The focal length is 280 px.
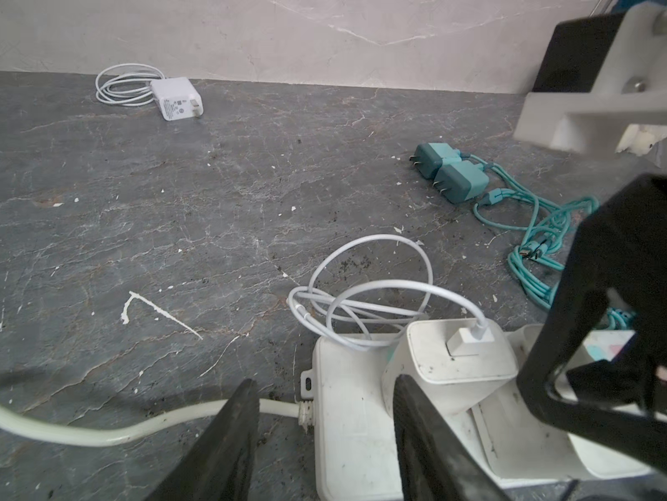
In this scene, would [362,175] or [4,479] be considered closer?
[4,479]

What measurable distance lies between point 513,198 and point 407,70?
0.333 m

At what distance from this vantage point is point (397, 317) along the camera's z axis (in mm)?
231

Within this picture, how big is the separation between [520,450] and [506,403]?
1.9 centimetres

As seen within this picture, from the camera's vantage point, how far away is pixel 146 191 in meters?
0.275

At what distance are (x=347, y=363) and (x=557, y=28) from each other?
182 millimetres

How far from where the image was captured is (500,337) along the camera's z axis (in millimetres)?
131

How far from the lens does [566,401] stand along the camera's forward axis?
10.3 centimetres

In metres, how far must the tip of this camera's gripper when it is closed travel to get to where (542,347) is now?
0.081

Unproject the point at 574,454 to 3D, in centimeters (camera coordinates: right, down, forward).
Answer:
(9.7, 7.6, 11.9)

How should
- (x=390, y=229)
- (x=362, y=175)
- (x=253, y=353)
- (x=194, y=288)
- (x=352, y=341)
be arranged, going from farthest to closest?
(x=362, y=175), (x=390, y=229), (x=194, y=288), (x=253, y=353), (x=352, y=341)

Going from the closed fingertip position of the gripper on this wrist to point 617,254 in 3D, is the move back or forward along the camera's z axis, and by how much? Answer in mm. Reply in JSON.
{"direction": "back", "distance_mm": 22}

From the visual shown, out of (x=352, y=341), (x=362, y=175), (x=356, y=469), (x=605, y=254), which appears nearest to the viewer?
(x=605, y=254)

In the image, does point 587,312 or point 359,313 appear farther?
point 359,313

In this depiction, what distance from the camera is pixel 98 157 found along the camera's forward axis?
11.59 inches

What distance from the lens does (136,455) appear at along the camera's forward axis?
0.516ft

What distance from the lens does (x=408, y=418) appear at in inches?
3.00

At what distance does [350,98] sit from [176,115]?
27.2 cm

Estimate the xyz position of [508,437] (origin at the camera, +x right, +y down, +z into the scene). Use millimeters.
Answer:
(86, 86, 144)

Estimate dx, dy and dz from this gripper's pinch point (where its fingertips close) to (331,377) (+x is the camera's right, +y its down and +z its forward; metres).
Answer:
(0.001, 0.023, 0.071)

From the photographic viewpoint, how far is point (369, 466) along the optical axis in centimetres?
14.5

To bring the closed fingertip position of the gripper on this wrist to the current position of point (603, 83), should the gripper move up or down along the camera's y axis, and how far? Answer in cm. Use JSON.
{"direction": "up", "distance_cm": 10.2}

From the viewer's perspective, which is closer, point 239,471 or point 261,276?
point 239,471

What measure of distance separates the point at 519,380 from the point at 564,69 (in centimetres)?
11.9

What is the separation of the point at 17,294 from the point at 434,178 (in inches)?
15.94

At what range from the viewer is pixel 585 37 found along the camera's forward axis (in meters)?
0.104

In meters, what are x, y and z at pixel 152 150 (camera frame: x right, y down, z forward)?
(-0.210, -0.108, 0.313)
